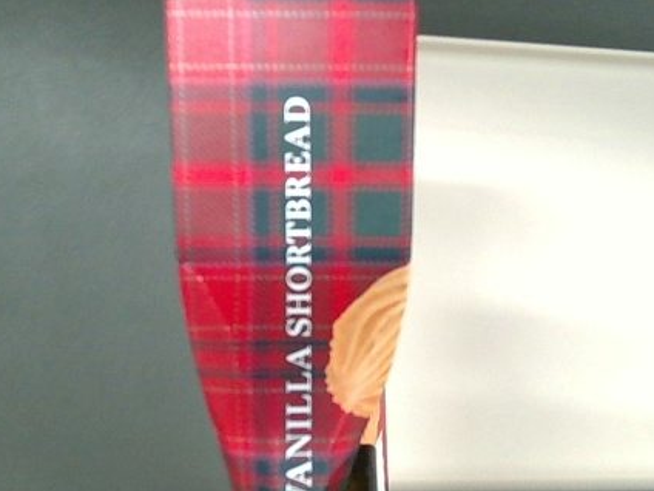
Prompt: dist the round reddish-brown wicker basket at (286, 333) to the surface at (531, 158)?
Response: I can't find the round reddish-brown wicker basket in this picture.

Prompt: Point to the tray, then give the depth in meters.
Response: (599, 363), 0.362 m

Prompt: Can the camera see the box right now?
Response: yep

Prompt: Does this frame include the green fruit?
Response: nope

